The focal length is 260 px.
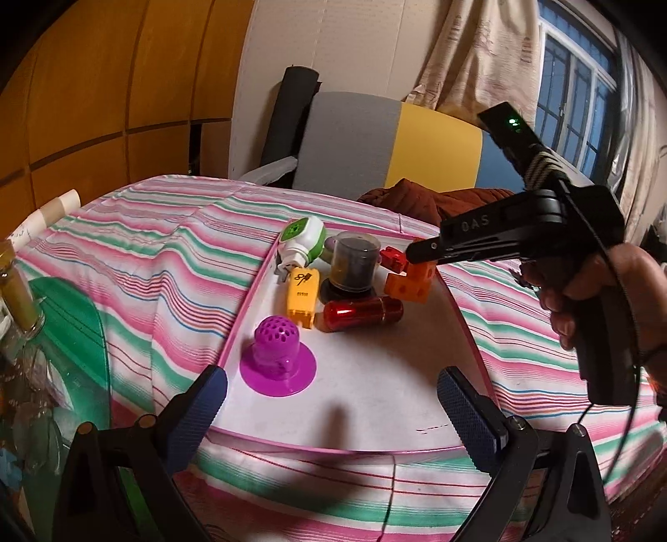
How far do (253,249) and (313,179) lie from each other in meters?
0.803

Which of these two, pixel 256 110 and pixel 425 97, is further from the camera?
pixel 256 110

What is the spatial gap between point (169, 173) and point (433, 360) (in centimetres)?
113.2

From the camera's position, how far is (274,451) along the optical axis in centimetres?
12.1

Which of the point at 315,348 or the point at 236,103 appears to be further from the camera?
the point at 236,103

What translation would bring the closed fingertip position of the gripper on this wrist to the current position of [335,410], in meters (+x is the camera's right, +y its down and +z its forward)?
(0.003, 0.047, 0.032)

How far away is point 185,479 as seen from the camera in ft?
0.346

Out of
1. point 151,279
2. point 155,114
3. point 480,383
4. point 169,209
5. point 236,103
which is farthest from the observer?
point 236,103

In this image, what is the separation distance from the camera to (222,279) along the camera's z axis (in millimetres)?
264

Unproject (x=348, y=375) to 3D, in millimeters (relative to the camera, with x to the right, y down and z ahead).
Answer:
(13, 63, 188)

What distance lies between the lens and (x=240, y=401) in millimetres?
155

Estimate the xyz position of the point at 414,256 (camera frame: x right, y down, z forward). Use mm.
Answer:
(71, -30, 209)

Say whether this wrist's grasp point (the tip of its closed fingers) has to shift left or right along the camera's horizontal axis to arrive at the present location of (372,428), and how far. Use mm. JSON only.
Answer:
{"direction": "right", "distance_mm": 28}

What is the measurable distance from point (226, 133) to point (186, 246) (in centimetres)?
124.9

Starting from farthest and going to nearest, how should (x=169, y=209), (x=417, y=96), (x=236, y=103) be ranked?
(x=236, y=103), (x=417, y=96), (x=169, y=209)

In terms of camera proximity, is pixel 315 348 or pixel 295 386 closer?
pixel 295 386

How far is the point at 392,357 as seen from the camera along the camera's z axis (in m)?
0.208

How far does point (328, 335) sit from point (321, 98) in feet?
3.595

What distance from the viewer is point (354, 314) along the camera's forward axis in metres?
0.216

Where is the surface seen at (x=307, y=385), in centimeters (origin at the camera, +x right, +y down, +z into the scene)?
(-1.7, 6.7, 17.5)

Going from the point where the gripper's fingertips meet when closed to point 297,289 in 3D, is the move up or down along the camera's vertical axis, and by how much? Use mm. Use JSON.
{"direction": "up", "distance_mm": 37}

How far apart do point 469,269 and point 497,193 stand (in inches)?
18.81

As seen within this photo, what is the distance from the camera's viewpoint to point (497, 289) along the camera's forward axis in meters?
0.346

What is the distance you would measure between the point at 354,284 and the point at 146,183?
26.56 inches

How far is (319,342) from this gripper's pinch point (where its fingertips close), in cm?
8.2

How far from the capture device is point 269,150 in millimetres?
1054

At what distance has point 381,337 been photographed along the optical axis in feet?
0.740
